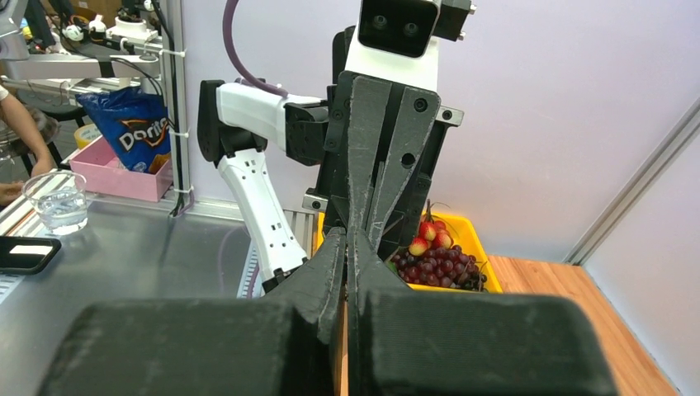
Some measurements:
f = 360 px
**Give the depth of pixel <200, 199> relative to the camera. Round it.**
80cm

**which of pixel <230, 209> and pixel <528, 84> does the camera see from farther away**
pixel <230, 209>

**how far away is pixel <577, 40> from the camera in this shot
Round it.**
65cm

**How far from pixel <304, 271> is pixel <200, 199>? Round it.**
77cm

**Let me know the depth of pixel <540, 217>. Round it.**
88cm

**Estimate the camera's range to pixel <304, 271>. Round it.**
10cm

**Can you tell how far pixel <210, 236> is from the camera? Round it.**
73cm

